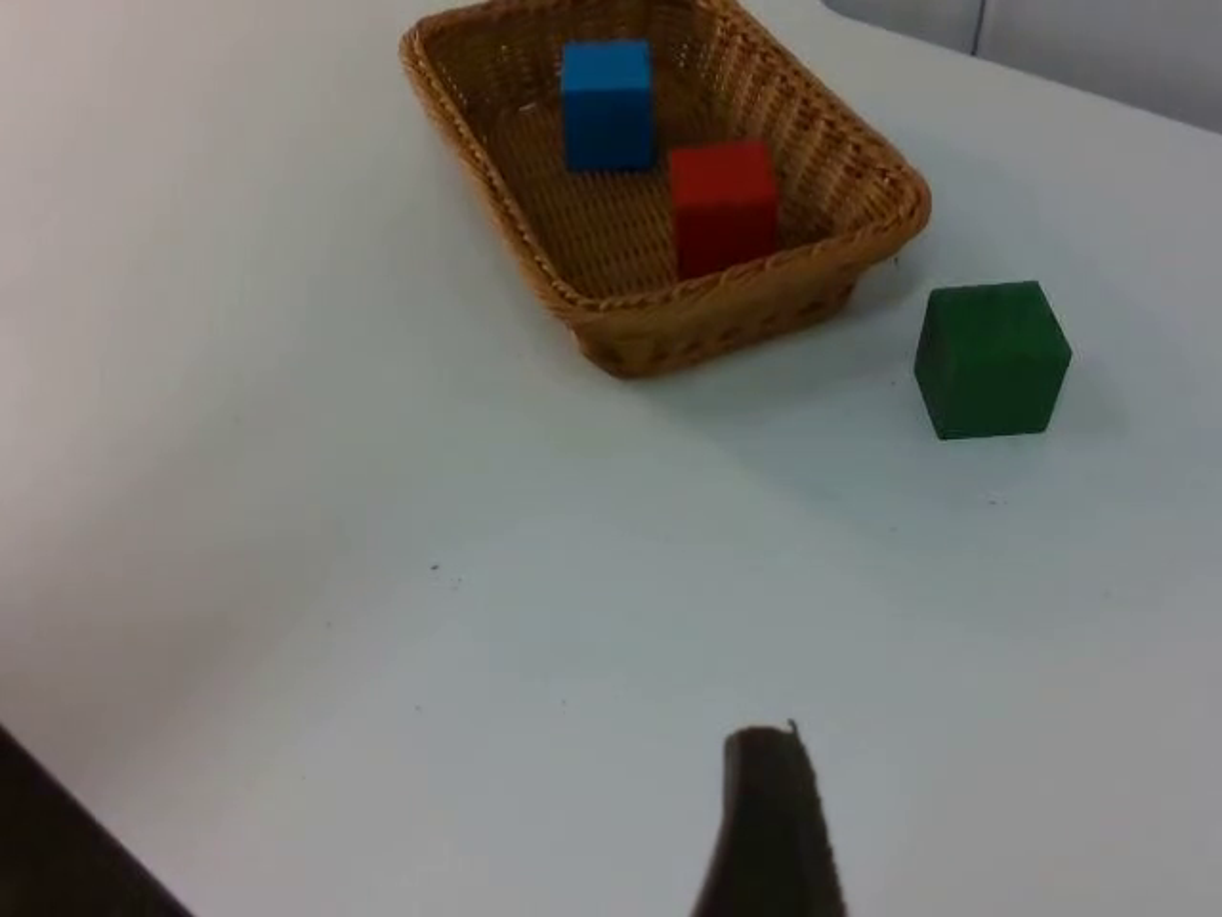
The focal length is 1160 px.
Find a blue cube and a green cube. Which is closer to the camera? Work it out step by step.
Blue cube: at (604, 75), depth ≈ 63.7 cm
Green cube: at (995, 352), depth ≈ 49.8 cm
Compare the depths: 49.8 < 63.7
Closer: green cube
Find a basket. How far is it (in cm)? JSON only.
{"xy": [587, 237], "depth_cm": 63.1}
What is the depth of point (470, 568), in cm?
49.8
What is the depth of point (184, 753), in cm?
44.5
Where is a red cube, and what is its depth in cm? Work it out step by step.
Pixel: (722, 186)
Edges: (674, 214), (778, 202)
Apparent size = sqrt((778 - 674)^2 + (214 - 202)^2) = 105 px
Physical size ≈ 5.0 cm
Distance = focal length * physical size / apparent size = 1160 * 5.0 / 105 = 55.2 cm
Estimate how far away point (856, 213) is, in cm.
59.2
